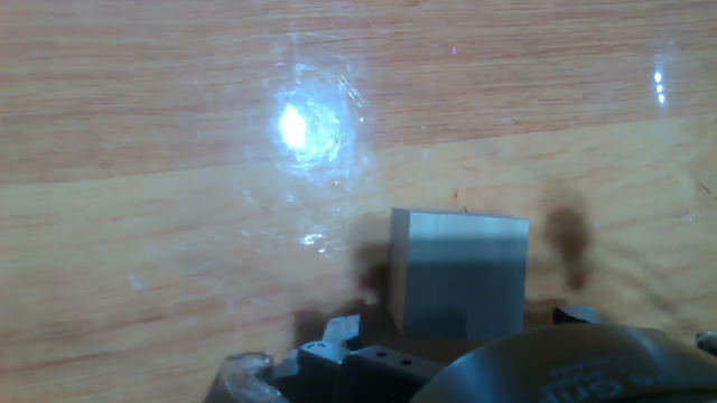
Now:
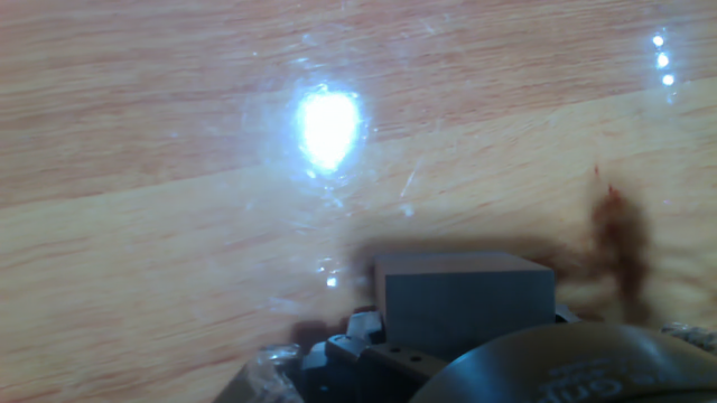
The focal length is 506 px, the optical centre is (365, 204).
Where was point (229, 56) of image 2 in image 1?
[175, 82]
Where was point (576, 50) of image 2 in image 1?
[448, 102]
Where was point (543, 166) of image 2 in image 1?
[416, 189]
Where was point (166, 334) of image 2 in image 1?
[107, 295]
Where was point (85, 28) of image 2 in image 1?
[64, 51]
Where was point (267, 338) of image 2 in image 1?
[187, 305]
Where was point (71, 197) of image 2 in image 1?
[41, 182]
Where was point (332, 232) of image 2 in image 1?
[246, 226]
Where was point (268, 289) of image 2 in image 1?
[191, 267]
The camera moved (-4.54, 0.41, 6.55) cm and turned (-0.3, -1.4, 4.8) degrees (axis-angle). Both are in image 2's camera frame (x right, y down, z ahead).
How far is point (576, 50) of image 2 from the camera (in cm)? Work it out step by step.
Same point in image 1: (448, 102)
Lens distortion: small
With the camera's turn undone = (448, 102) rotated by (0.3, 1.4, -4.8) degrees = (452, 92)
Disparity in x = 452 − 576 = -124 px
Pixels from centre = 452 − 365 = 87 px
Depth = (focal length × move right − pixels from centre × move ahead) ÷ disparity = (506 × (-4.54) − 87 × 6.55) ÷ (-124) = (-2297.24 − 569.85) ÷ (-124) = -2867.09 ÷ (-124) = 23.1 cm
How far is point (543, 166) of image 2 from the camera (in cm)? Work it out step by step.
Same point in image 1: (416, 189)
Lens distortion: small
With the camera's turn undone = (416, 189) rotated by (0.3, 1.4, -4.8) degrees = (427, 182)
Disparity in x = 427 − 543 = -116 px
Pixels from centre = 427 − 365 = 62 px
Depth = (focal length × move right − pixels from centre × move ahead) ÷ disparity = (506 × (-4.54) − 62 × 6.55) ÷ (-116) = (-2297.24 − 406.1) ÷ (-116) = -2703.34 ÷ (-116) = 23.3 cm
